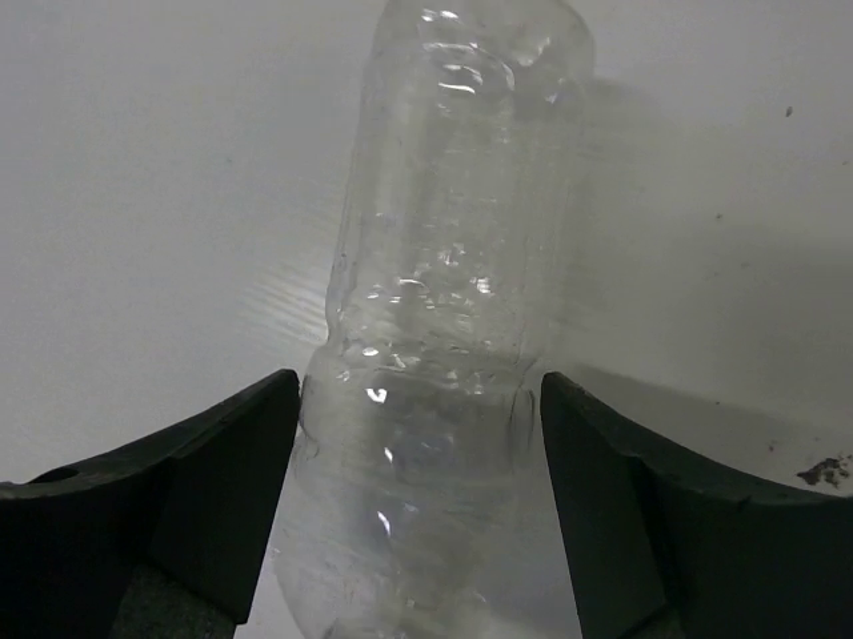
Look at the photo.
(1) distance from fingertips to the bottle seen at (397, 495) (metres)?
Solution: It measures 0.052 metres.
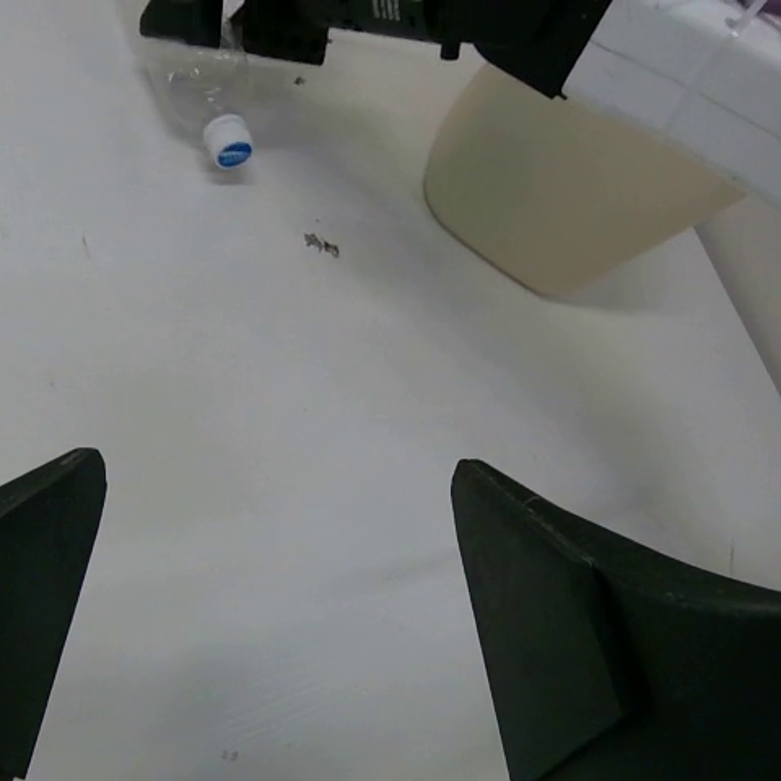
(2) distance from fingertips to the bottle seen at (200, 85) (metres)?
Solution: It measures 0.422 metres.
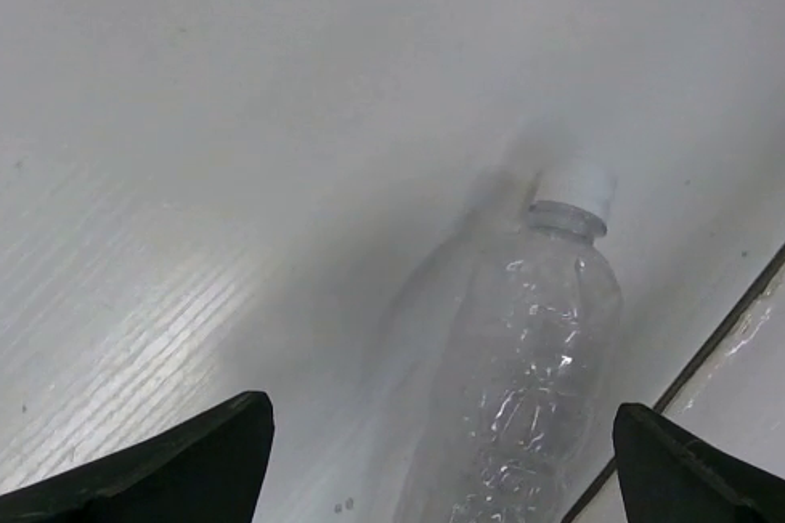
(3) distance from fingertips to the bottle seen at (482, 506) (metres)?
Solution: It measures 0.117 metres.
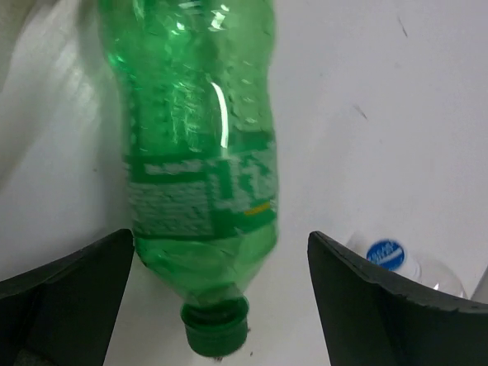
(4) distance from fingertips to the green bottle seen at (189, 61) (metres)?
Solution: It measures 0.077 metres.
